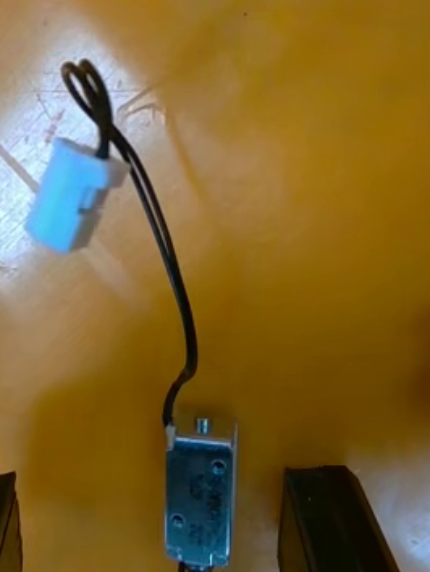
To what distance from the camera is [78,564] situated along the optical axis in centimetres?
12.3

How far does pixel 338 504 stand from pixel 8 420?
57mm

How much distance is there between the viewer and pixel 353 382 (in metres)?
0.105

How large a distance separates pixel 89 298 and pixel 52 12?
46 millimetres

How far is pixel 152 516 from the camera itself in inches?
4.64

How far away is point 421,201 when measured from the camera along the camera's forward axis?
9.4cm

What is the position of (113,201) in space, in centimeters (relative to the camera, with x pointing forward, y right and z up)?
(9.9, -1.6, 1.3)

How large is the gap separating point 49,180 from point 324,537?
0.212ft

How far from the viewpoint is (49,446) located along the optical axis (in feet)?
0.378

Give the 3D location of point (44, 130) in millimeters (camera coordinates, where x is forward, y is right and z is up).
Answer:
(95, -27, 24)

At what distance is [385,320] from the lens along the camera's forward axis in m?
0.101

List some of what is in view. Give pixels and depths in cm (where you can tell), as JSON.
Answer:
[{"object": "black wire", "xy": [165, 239]}, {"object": "white plug", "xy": [76, 194], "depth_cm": 9.7}]

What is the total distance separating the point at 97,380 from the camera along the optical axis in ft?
0.360

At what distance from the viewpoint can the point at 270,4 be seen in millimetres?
86

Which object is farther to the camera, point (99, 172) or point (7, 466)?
point (7, 466)

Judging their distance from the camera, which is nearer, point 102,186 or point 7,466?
point 102,186

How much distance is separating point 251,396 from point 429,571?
0.042m
